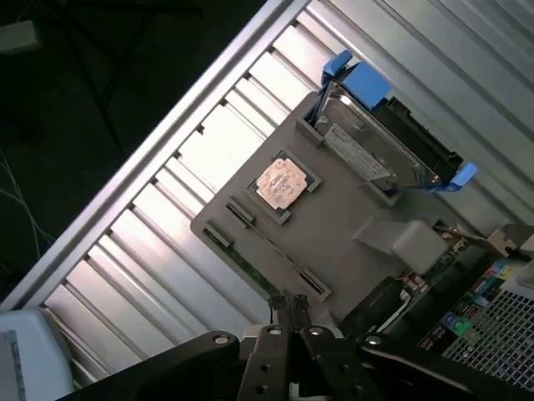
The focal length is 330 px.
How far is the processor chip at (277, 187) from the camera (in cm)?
35.1
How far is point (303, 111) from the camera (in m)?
0.360
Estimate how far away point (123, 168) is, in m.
0.375
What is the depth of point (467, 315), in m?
0.320
